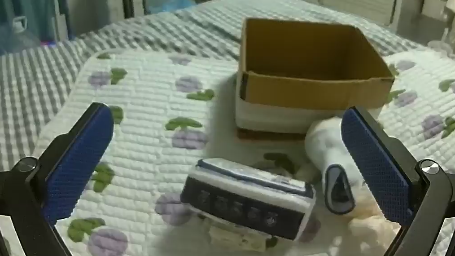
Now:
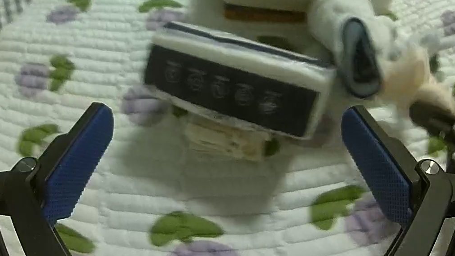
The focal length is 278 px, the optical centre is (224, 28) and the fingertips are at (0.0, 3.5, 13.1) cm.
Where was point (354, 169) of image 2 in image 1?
[332, 254]
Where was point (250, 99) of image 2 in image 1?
[258, 217]
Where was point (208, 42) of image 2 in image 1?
[231, 179]
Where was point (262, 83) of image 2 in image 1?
[266, 207]
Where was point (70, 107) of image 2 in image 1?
[111, 206]
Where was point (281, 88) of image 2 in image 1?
[279, 211]
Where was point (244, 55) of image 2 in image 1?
[255, 189]
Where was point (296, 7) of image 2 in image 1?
[297, 130]
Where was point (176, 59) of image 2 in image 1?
[207, 189]
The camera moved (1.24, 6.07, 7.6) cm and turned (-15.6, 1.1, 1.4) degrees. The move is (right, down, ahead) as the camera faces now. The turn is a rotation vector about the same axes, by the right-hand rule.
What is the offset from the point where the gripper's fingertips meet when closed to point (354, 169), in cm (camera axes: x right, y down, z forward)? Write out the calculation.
Match in image 1: (332, 254)
Lens distortion: too large to triangulate
Depth by eye ≈ 17.4 cm
Right of the camera ≈ 9.9 cm
Down from the camera ≈ 10.7 cm
Offset = (right, down, depth) - fingertips = (9.9, 10.7, 17.4) - (0.0, 3.5, 13.1) = (9.9, 7.2, 4.3) cm
Would the fingertips close on that exact spot? no
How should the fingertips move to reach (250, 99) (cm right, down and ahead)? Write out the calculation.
Match in image 1: (258, 217)
Lens distortion: too large to triangulate
Depth by eye ≈ 15.6 cm
Right of the camera = (x - centre x) × depth / focal length = (250 - 224) × 15.6 / 278 = 1.5 cm
Down from the camera = (y - centre y) × depth / focal length = (99 - 28) × 15.6 / 278 = 4.0 cm
Offset = (right, down, depth) - fingertips = (1.5, 4.0, 15.6) - (0.0, 3.5, 13.1) = (1.5, 0.5, 2.5) cm
Would the fingertips close on that exact spot? no
